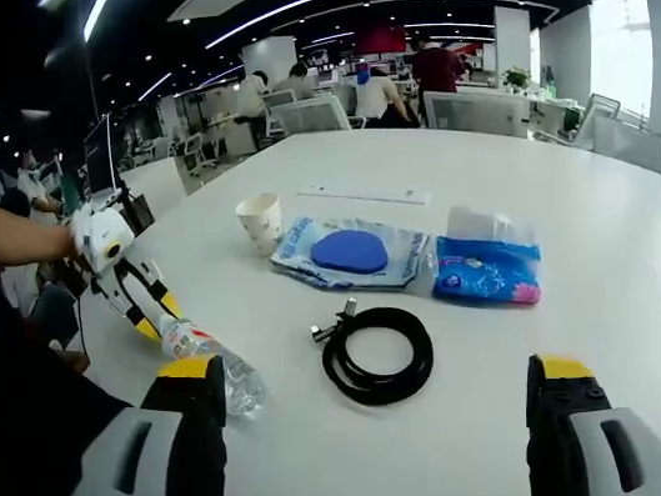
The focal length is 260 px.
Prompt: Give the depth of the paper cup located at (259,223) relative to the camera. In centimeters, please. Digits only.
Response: 39.4

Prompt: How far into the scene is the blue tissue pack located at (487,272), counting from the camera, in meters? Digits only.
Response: 0.272

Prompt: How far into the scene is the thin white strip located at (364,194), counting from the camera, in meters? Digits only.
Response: 0.551

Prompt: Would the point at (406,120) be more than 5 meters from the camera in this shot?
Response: Nope

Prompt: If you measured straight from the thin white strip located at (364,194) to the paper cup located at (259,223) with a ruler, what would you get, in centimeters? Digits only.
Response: 25.0

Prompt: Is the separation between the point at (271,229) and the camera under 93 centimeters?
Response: Yep

